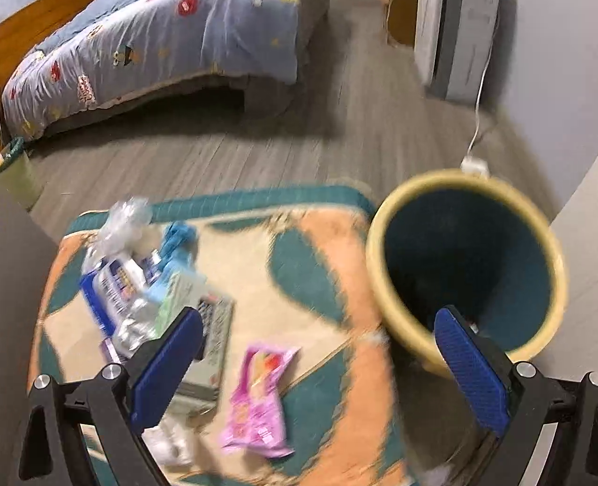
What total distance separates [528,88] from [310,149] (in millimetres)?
741

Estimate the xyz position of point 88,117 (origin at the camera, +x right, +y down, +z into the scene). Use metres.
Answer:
(-1.021, -0.577, 1.011)

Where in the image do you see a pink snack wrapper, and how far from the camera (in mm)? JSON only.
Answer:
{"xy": [258, 402], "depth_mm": 231}

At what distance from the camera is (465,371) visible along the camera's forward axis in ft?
0.250

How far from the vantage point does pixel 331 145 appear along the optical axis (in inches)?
31.81

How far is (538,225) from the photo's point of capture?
0.918 ft

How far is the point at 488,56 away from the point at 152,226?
3.850 feet

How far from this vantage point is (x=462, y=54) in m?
0.762

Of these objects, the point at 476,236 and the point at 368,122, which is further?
the point at 368,122

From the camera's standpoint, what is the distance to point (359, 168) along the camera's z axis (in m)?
0.740

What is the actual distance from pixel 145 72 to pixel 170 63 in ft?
0.400

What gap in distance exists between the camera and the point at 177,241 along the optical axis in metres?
0.327

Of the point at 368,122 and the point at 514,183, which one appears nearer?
the point at 514,183

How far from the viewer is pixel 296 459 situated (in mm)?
206

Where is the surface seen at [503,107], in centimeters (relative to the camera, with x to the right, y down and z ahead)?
(73.9, -49.1, 76.8)

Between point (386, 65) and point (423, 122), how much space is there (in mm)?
528

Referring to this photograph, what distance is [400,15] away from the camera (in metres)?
1.133

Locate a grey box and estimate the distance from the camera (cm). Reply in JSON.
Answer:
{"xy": [214, 347], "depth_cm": 27.4}

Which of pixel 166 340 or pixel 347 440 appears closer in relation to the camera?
pixel 166 340
